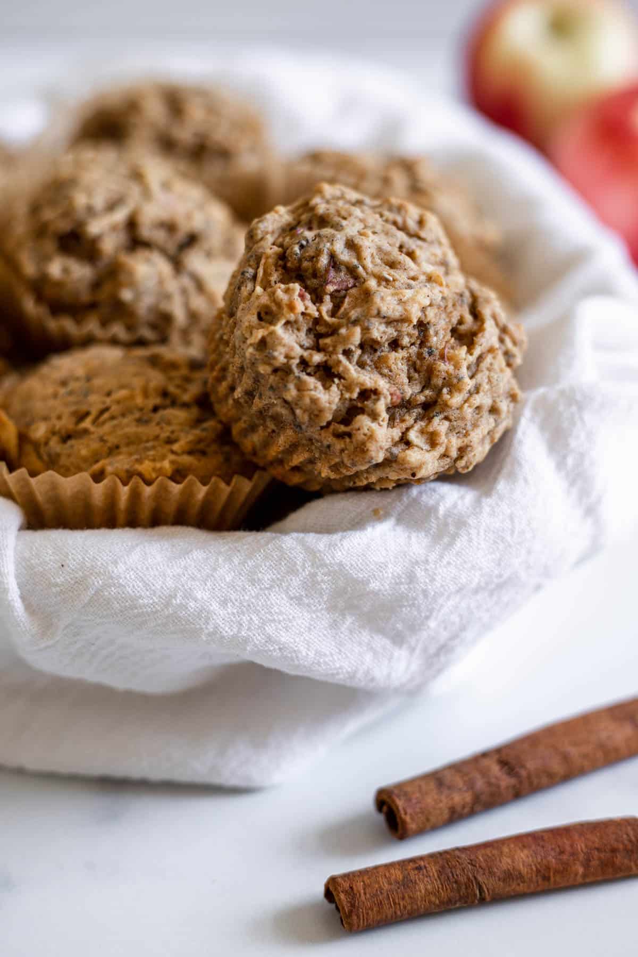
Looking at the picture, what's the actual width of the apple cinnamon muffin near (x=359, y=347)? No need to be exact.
approx. 7 centimeters
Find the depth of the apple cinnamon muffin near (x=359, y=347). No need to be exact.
approx. 33 centimeters
